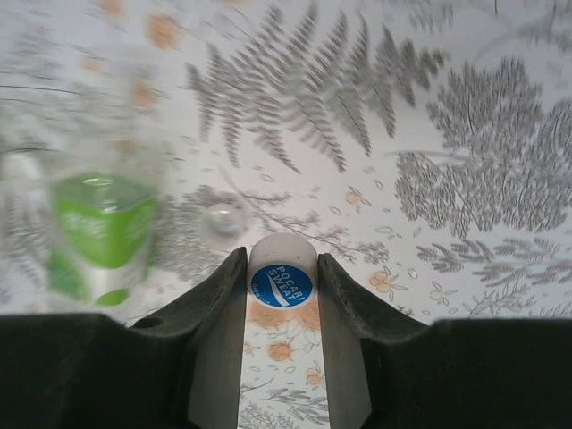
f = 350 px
(1) Could you estimate how far the blue-topped cap at <280, 283> is from the camera?
Solution: 0.137 metres
(2) The spot at <429, 85> is how far from the blue-topped cap at <280, 283>?
Solution: 0.149 metres
(3) Along the viewing direction, how far away is the patterned table at <465, 180>?
Solution: 0.219 metres
(4) which one is more distant the spot at <429, 85> or the spot at <18, 82>
Solution: The spot at <18, 82>
(5) What distance separates the patterned table at <465, 180> from the spot at <343, 253>?
Solution: 0.093 metres
